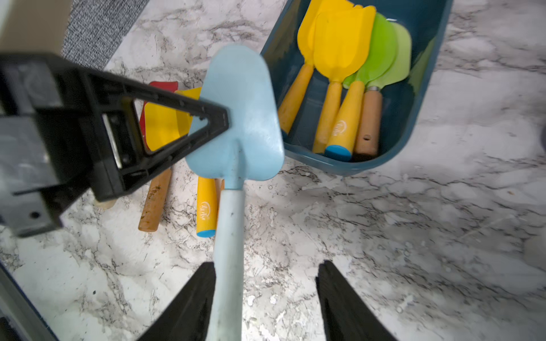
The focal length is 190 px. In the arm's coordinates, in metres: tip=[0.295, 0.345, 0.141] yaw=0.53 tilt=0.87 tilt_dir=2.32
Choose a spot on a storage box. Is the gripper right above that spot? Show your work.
Storage box: pixel (384, 160)
Where the gripper would land: (295, 260)
Offset right in the picture: about 0.083 m
Offset up in the picture: about 0.073 m
Picture right, in the arm's axes = (cos(yaw), sin(yaw)) = (cos(0.53), sin(0.53)) = (0.863, 0.506)
Picture up, in the arm's axes = (-sin(yaw), cos(yaw)) = (-0.506, 0.863)
Move = offset right * picture right + offset up * picture up = 0.083 * (0.863, 0.506) + 0.073 * (-0.506, 0.863) = (0.035, 0.105) m
New position = tip + move = (0.295, 0.345) + (0.035, 0.105) = (0.330, 0.450) m
Distance to move = sqrt(0.035^2 + 0.105^2) = 0.111 m
Lined up (within 0.02 m)? 0.111 >= 0.02, so no
